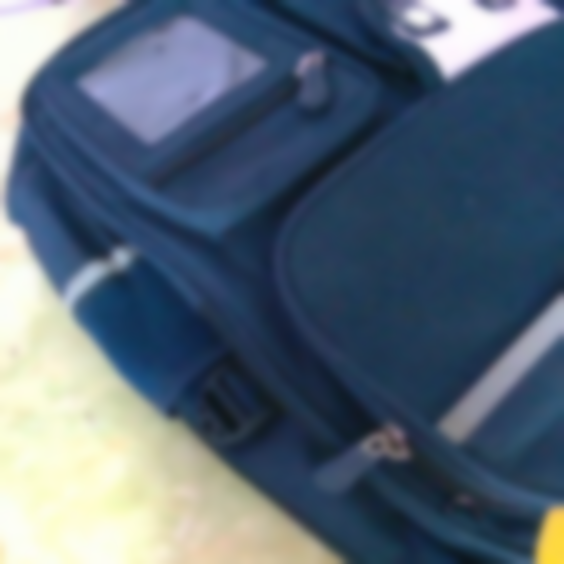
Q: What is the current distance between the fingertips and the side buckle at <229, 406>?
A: 0.149 metres
